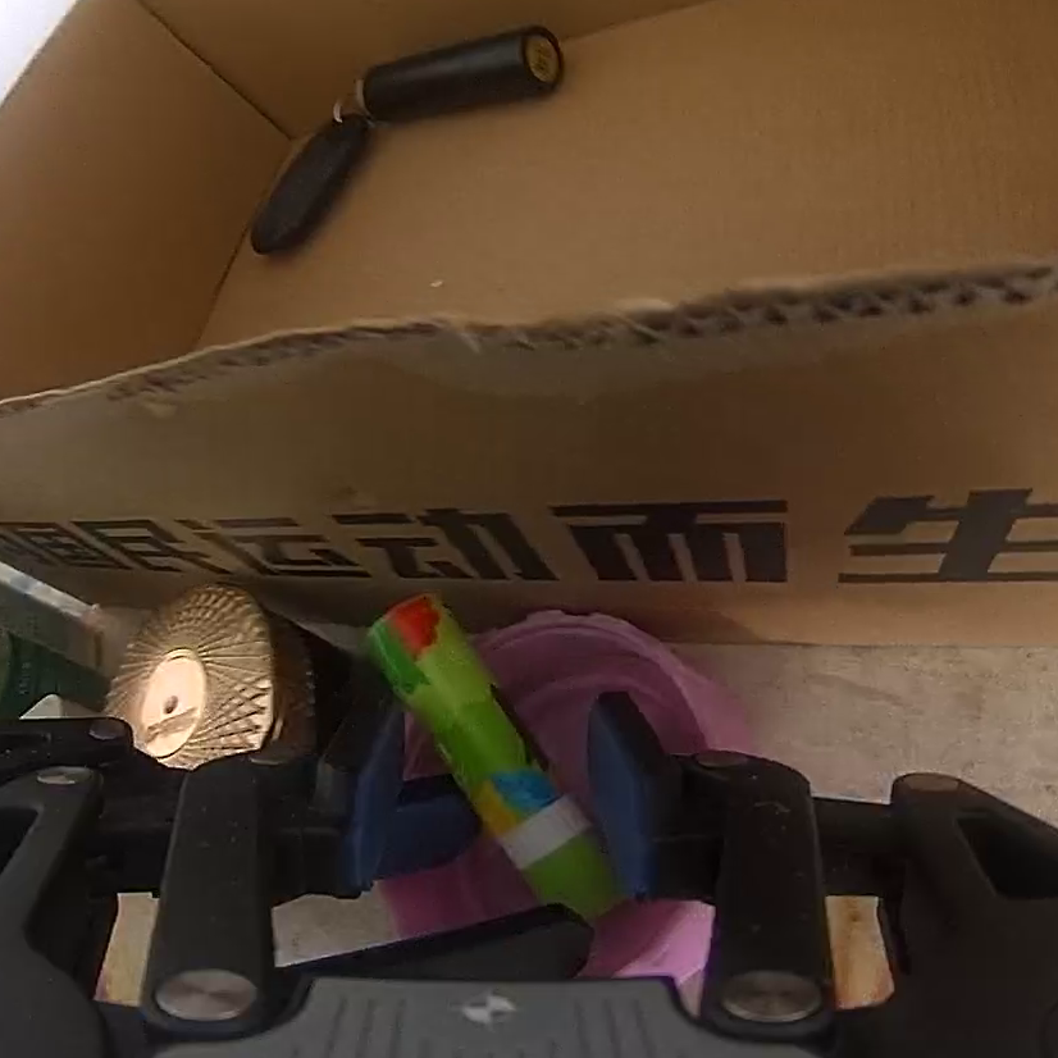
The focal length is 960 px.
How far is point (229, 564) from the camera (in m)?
0.201
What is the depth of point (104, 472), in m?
0.160
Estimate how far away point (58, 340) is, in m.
0.303
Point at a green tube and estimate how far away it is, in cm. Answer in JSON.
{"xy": [489, 773], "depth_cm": 14.4}
